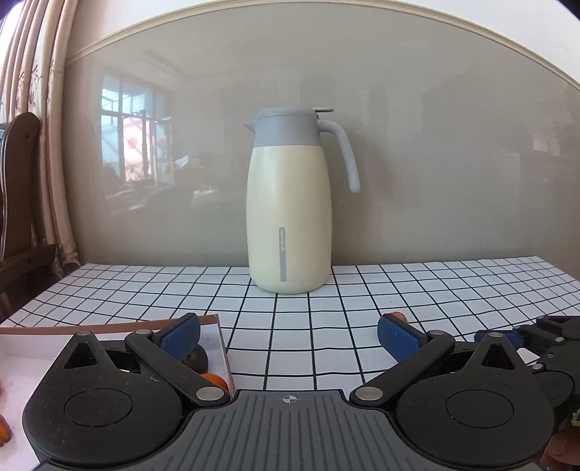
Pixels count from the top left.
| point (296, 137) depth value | 14 inches |
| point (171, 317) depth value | 14 inches |
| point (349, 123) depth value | 18 inches |
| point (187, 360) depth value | 9 inches |
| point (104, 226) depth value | 21 inches |
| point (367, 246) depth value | 21 inches |
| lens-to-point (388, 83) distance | 17 inches |
